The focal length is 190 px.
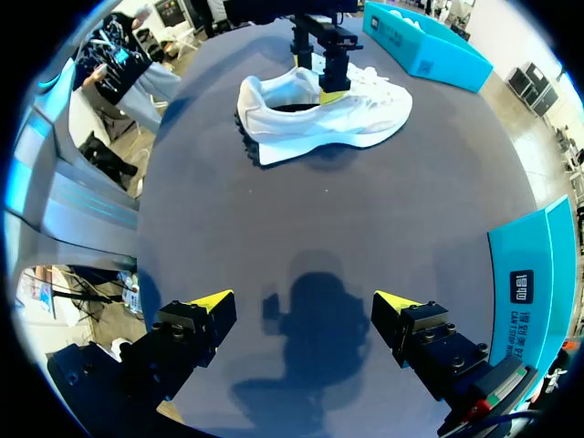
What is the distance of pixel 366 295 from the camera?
22.6 cm

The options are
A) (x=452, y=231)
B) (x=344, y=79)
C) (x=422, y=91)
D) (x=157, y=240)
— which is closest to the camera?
(x=344, y=79)

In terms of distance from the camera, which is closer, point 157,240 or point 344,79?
point 344,79

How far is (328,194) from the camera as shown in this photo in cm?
26.0

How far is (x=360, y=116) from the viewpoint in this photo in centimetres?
22.2

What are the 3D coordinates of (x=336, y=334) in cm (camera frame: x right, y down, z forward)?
(4.1, 14.2, 21.7)

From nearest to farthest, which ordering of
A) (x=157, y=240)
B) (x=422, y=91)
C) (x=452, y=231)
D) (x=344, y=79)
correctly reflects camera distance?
(x=344, y=79), (x=452, y=231), (x=157, y=240), (x=422, y=91)

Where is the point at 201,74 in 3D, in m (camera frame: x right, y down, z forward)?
(-0.308, -0.446, 0.376)

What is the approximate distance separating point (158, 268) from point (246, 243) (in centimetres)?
17.7

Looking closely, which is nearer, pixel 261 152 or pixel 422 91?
pixel 261 152

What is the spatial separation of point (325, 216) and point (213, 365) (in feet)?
0.93

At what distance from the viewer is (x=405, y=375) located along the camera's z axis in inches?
7.47

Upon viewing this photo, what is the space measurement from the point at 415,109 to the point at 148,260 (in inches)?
23.06

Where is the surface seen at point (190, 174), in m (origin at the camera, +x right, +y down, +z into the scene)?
(-0.200, -0.087, 0.286)

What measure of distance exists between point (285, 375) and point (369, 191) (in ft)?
0.94

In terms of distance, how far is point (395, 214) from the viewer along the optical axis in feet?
0.81

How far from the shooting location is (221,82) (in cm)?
34.8

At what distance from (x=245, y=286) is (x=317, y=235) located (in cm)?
11.7

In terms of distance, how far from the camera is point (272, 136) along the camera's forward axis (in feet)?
0.73

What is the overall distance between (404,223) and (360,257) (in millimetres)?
81

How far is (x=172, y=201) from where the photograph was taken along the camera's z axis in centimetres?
27.7

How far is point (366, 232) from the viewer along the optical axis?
24.5cm

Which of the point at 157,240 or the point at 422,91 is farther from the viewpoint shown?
the point at 422,91
